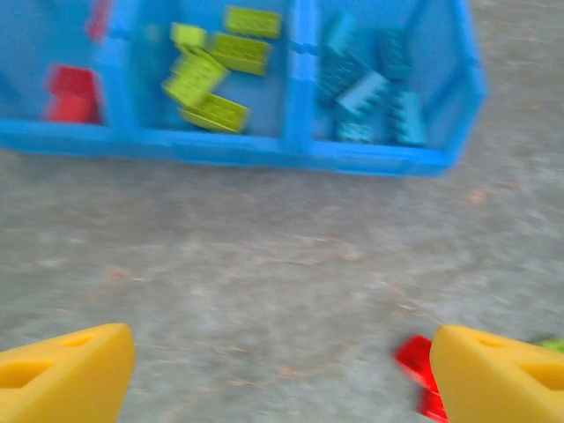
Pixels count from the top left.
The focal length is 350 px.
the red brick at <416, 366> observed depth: 28.7 centimeters
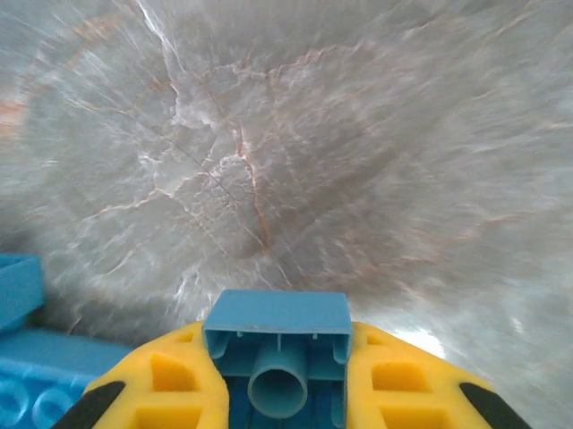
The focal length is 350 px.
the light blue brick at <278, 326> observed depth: 7.2 centimeters
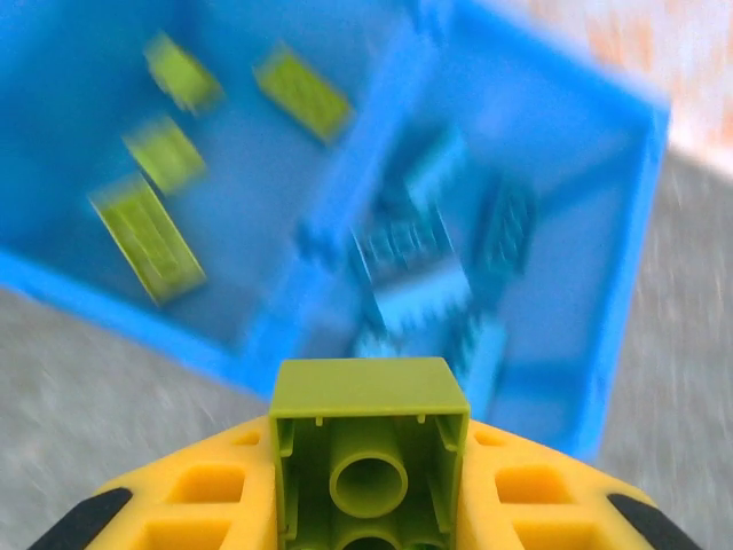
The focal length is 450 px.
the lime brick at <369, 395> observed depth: 7.0 centimeters
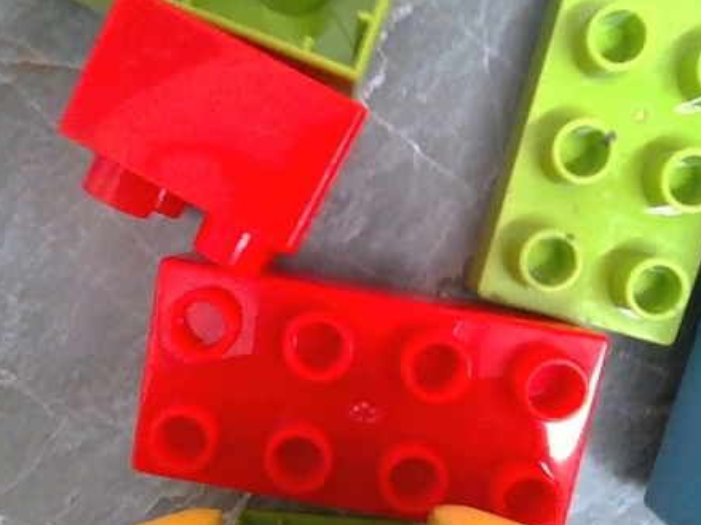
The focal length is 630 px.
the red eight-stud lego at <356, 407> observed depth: 8.8 centimeters
